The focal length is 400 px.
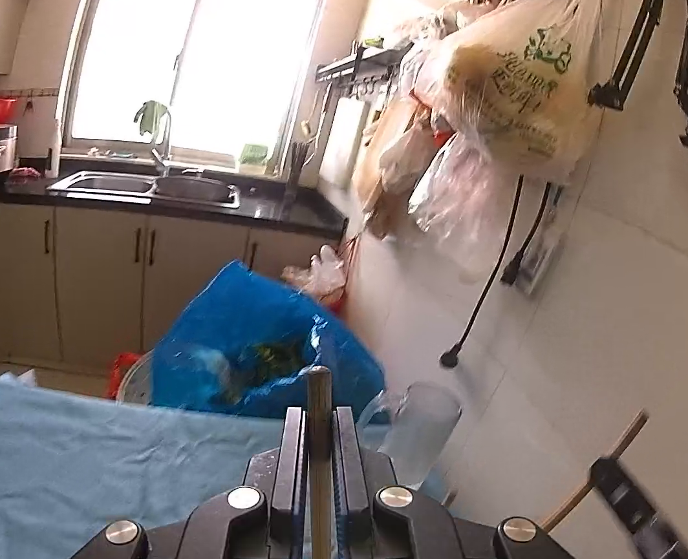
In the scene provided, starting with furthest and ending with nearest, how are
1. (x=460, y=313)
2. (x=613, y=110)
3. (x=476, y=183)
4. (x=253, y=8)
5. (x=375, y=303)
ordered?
1. (x=253, y=8)
2. (x=375, y=303)
3. (x=460, y=313)
4. (x=476, y=183)
5. (x=613, y=110)

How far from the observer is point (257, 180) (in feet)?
6.03

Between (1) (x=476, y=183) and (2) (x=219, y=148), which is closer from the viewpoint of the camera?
(1) (x=476, y=183)

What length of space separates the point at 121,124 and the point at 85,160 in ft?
0.86

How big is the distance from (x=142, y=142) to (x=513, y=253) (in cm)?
178.9

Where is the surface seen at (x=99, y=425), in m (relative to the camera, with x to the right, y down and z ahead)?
(-0.335, 0.195, 0.443)

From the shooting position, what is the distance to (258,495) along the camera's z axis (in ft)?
0.25

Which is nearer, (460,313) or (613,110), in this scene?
(613,110)

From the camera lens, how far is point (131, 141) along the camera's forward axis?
1690 millimetres

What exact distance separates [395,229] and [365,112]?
0.57 m

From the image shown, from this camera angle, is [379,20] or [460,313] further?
[379,20]

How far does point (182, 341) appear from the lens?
0.70 m

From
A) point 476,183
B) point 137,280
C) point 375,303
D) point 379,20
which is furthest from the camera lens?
point 379,20

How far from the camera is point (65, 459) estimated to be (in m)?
0.37

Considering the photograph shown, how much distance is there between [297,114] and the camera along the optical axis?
5.791 ft

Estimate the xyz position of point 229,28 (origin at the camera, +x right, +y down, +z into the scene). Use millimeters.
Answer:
(-526, -1235, 1590)

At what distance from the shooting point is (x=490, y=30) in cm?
43.3

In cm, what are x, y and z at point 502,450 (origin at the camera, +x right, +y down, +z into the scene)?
(26.7, 27.5, 57.7)

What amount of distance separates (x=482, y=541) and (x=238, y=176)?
189.1 cm

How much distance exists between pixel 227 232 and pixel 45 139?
1.13 meters

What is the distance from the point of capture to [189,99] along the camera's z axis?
1.69 meters

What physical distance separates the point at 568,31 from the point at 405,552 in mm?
593

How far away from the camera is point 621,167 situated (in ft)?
1.44
